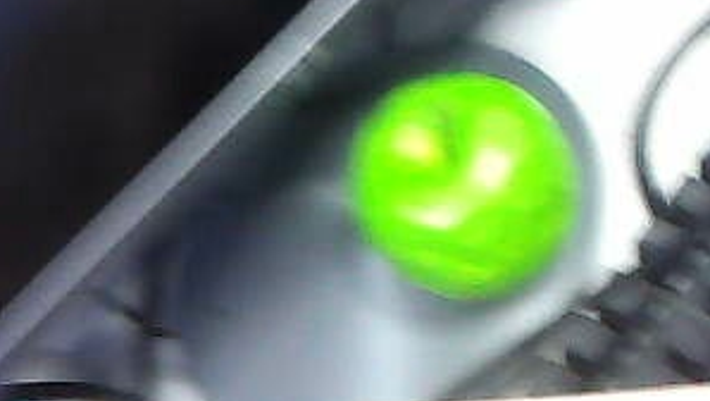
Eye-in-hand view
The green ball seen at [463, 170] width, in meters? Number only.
0.085
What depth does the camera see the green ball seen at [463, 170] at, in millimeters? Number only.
371
